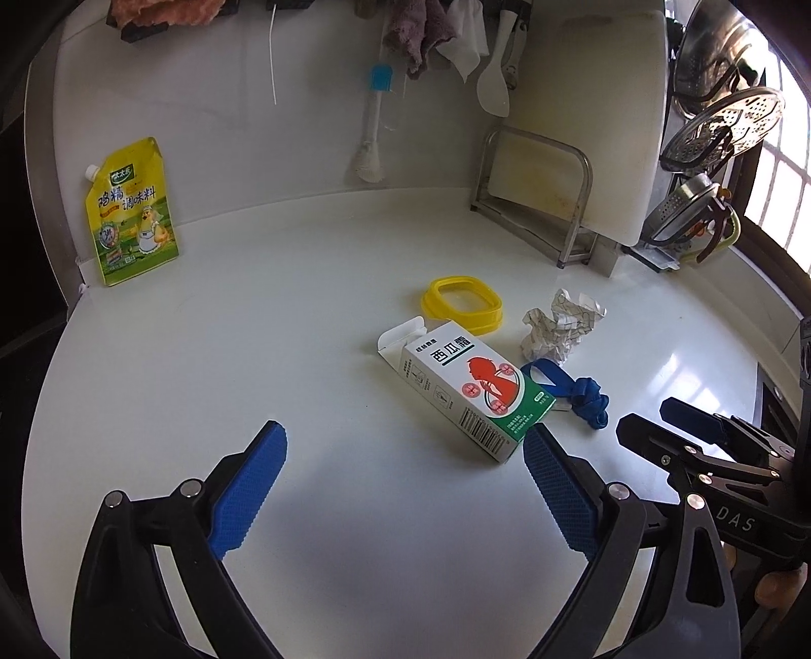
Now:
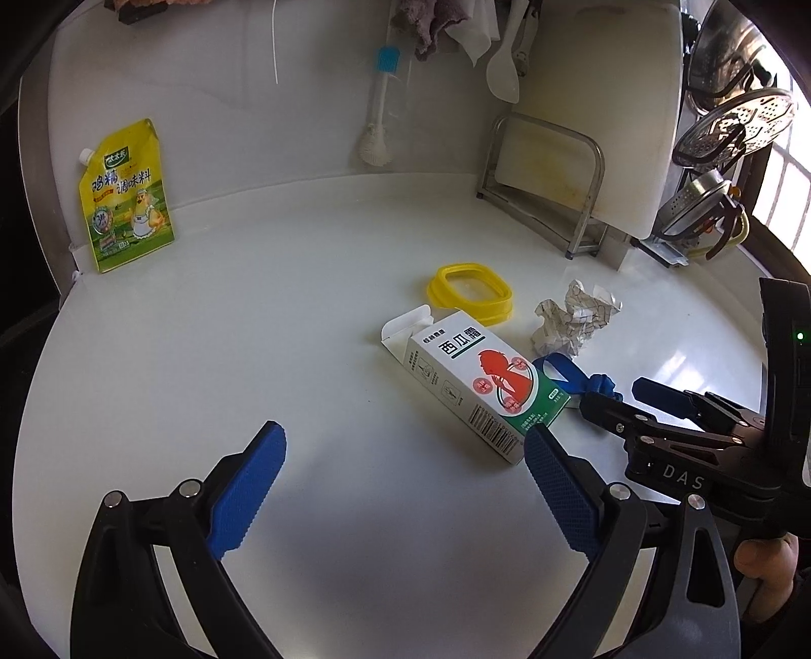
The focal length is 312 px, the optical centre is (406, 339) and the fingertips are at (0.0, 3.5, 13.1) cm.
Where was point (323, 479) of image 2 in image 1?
[321, 480]
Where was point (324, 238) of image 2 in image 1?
[321, 253]
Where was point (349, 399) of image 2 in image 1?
[346, 404]
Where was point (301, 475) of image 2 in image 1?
[301, 476]
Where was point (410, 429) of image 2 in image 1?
[405, 432]
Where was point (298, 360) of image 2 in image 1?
[298, 369]
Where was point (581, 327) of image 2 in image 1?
[566, 334]
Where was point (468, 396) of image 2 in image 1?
[458, 399]
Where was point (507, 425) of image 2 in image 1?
[494, 425]
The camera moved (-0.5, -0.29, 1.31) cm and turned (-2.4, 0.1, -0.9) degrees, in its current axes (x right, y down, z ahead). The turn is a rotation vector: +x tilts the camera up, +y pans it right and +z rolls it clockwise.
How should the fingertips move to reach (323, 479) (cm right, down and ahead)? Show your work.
In image 1: (321, 480)
Lens distortion: large, but it mostly cancels out here
Corrected for the turn = (321, 480) rotated by (2.4, -0.1, 0.9) degrees = (320, 463)
Shift in y = 463 - 479 = -16 px
Pixels from centre = 463 - 339 = 124 px
Depth = (focal length × move down - pixels from centre × move ahead) / shift = (312 × (-0.29) - 124 × 1.31) / (-16) = (-90.48 - 162.44) / (-16) = -252.92 / (-16) = 15.8 cm
Right of the camera ≈ -4.7 cm
Down from the camera ≈ 7.8 cm
From the fingertips = (right, down, depth) - fingertips = (-4.7, 7.8, 15.8) - (0.0, 3.5, 13.1) = (-4.7, 4.3, 2.7) cm
Between the fingers? no
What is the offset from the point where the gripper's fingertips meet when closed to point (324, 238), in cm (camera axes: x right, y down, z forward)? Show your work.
In image 1: (321, 253)
Lens distortion: small
Corrected for the turn = (321, 253) rotated by (2.4, -0.1, 0.9) degrees = (321, 237)
Shift in x = 321 - 324 = -3 px, too small to triangulate
Depth ≈ 33.1 cm
Right of the camera ≈ -9.3 cm
Down from the camera ≈ -11.5 cm
From the fingertips = (right, down, depth) - fingertips = (-9.3, -11.5, 33.1) - (0.0, 3.5, 13.1) = (-9.3, -15.0, 20.0) cm
Between the fingers? no
